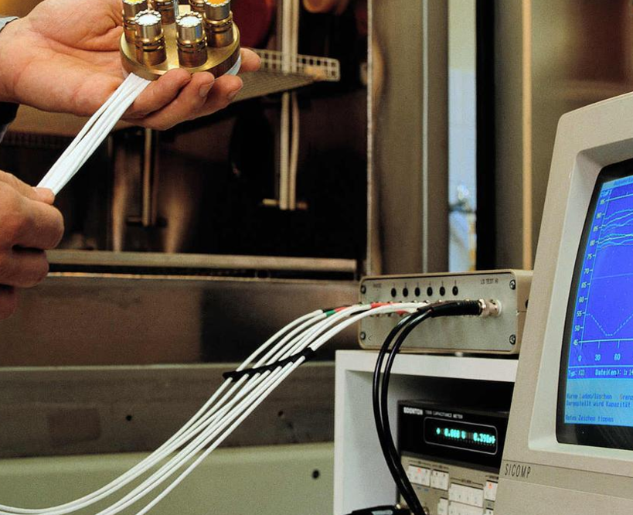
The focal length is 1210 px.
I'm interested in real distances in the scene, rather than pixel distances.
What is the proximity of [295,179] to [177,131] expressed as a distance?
0.99ft

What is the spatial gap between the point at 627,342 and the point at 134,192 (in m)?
1.48

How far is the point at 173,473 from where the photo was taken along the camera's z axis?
147 cm

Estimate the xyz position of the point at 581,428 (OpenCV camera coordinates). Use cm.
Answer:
(18, 12, 84)

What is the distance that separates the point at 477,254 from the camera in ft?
6.16

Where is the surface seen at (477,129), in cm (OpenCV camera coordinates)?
(25, -20, 188)

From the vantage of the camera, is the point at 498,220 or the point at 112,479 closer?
the point at 112,479

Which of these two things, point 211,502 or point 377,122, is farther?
point 377,122

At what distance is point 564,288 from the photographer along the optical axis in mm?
865

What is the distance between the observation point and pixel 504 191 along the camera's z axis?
1877 mm

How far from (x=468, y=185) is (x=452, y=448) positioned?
2.97ft

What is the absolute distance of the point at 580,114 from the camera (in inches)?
34.5

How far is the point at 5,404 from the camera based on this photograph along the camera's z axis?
4.40ft

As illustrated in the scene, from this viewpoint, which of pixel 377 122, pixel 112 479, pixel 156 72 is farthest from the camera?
pixel 377 122

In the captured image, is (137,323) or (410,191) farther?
(410,191)

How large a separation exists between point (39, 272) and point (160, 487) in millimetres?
738

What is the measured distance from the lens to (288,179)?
194 centimetres

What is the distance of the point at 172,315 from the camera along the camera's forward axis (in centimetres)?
161

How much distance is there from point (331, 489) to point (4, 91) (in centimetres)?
79

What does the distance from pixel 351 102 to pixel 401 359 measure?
891 mm

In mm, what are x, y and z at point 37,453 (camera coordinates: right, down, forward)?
(-310, 217, 1360)

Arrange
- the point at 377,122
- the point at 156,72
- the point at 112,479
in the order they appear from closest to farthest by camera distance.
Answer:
1. the point at 156,72
2. the point at 112,479
3. the point at 377,122

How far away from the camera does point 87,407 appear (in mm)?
1391
